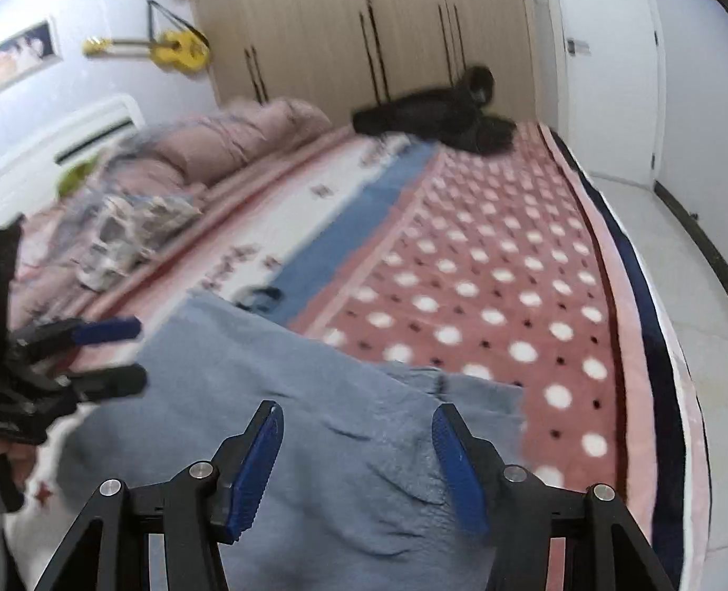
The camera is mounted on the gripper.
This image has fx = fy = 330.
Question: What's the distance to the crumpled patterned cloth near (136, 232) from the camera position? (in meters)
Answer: about 0.516 metres

